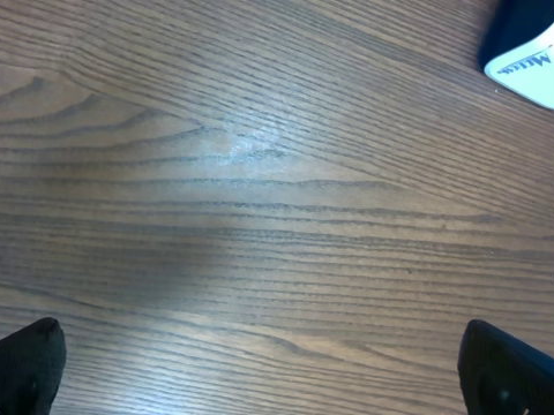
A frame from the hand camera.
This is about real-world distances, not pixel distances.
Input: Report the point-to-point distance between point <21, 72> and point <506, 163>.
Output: about 33.9 centimetres
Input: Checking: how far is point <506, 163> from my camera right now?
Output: about 30.1 centimetres
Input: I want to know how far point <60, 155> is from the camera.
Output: about 21.0 centimetres
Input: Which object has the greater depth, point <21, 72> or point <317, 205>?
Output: point <317, 205>
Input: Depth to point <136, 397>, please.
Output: about 24.0 centimetres
